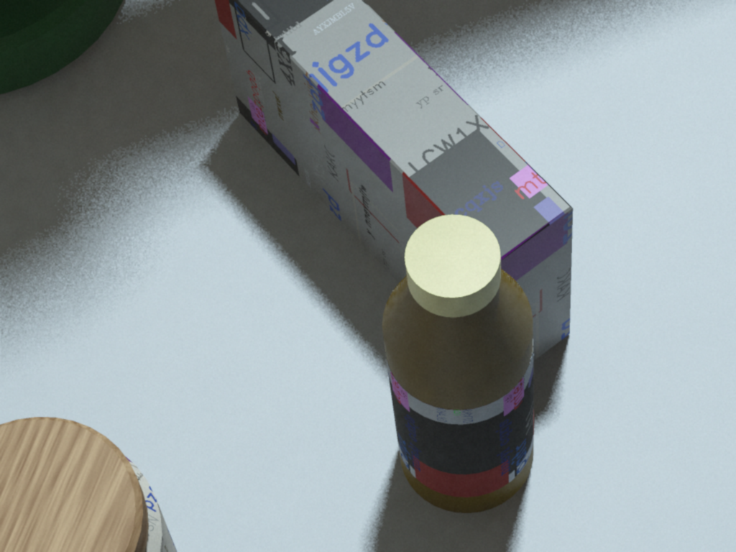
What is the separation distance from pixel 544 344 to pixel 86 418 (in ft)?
0.58

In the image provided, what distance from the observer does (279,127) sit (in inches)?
32.91

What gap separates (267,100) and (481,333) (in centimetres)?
18.9

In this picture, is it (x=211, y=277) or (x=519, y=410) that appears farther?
(x=211, y=277)

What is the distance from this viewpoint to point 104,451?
0.66 meters

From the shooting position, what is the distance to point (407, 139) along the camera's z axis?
29.43 inches

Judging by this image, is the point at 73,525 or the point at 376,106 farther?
the point at 376,106

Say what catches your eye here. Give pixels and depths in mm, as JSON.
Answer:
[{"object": "box", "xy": [393, 142], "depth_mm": 747}]

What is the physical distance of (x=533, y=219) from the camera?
2.388 ft

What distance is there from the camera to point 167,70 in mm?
886

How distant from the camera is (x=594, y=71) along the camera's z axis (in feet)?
2.86

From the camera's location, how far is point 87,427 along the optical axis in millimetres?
665

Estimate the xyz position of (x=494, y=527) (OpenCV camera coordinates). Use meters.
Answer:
(0.046, 0.092, 0.775)

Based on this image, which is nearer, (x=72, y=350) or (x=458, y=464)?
(x=458, y=464)

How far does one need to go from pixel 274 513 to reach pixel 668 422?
0.494 ft

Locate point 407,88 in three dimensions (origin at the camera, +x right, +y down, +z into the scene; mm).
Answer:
(14, -67, 758)

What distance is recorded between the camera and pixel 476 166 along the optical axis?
740mm

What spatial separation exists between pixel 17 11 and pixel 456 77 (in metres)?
0.18
